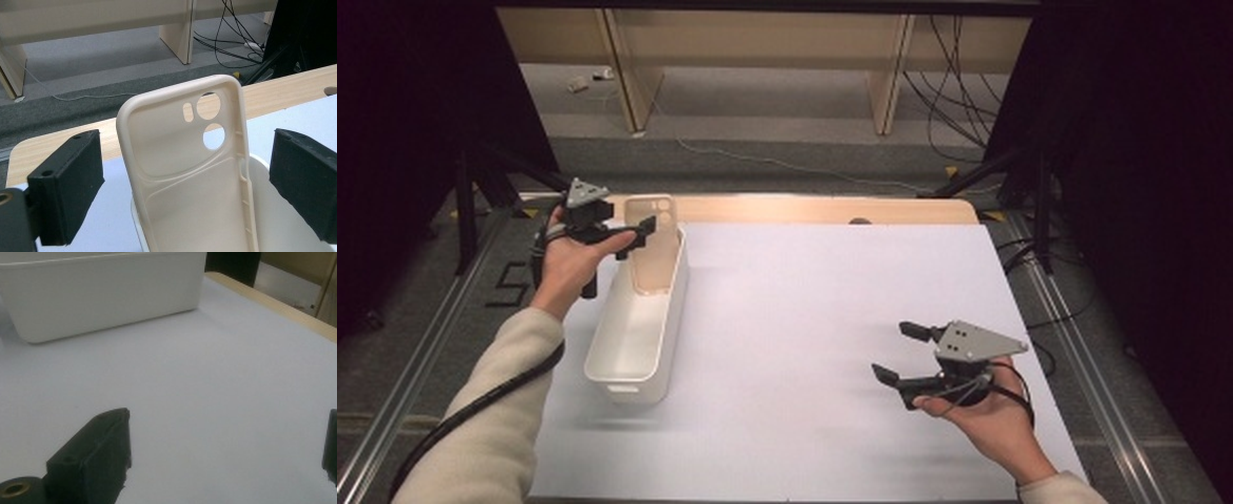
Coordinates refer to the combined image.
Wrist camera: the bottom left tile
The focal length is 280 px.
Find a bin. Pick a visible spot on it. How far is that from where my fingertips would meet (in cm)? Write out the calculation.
Where the fingertips would meet: at (223, 427), depth ≈ 11.2 cm
Bin: at (97, 291), depth ≈ 34.0 cm
Ahead = object depth - fingertip depth = 34.0 - 11.2 = 22.8 cm
Right of the fingertips ≈ -13.6 cm
Down from the fingertips ≈ -15.0 cm
Distance = √(ahead² + right² + down²) = √(22.8² + (-13.6)² + (-15.0)²) = 30.5 cm
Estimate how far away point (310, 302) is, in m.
2.246
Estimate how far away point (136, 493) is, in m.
0.208
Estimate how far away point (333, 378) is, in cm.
34.1
